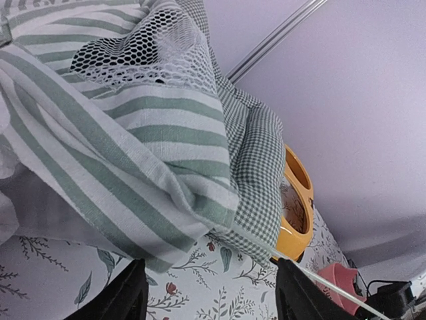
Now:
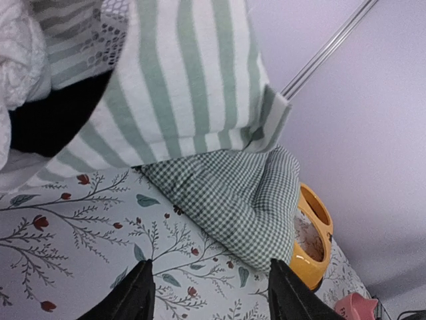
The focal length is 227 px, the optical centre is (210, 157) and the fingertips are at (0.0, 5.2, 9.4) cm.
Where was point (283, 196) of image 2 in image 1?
[269, 164]
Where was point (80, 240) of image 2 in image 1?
[29, 247]
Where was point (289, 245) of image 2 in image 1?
[277, 223]
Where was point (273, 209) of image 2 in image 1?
[259, 181]
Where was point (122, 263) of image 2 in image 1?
[83, 270]
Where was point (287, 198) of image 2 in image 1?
[274, 166]
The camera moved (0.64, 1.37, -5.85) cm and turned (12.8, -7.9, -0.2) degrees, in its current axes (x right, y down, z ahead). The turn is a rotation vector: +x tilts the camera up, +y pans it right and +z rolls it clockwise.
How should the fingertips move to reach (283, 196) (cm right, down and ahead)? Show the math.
Same point in image 1: (269, 164)
Lens distortion: too large to triangulate
Estimated depth ≈ 33.2 cm
Right of the camera ≈ 11.2 cm
Down from the camera ≈ 6.0 cm
From the fingertips = (right, down, depth) − fingertips = (11.2, 6.0, 33.2) − (0.0, 5.2, 9.4) = (11.2, 0.8, 23.8) cm
Between the fingers? no
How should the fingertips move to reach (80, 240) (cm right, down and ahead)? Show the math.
Same point in image 1: (29, 247)
Lens distortion: too large to triangulate
Estimated depth ≈ 17.5 cm
Right of the camera ≈ -12.0 cm
Down from the camera ≈ 7.6 cm
From the fingertips = (right, down, depth) − fingertips = (-12.0, 7.6, 17.5) − (0.0, 5.2, 9.4) = (-12.0, 2.4, 8.1) cm
Between the fingers? no
